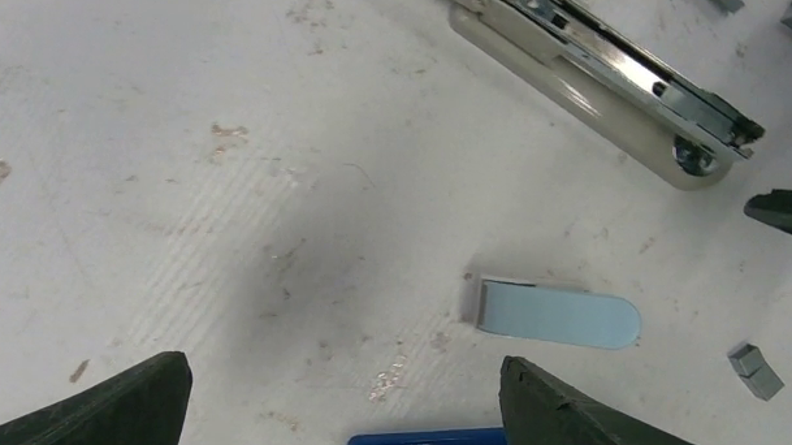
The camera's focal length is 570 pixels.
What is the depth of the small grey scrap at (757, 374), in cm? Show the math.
Physical size ~ 3.1 cm
Edge pixels: (738, 347), (772, 396)
Apparent size = sqrt((772 - 738)**2 + (396 - 347)**2) = 60 px
Distance from the camera = focal length * physical size / apparent size = 570 * 3.1 / 60 = 29.4 cm
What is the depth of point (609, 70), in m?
0.24
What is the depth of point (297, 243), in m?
0.26
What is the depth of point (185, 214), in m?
0.25
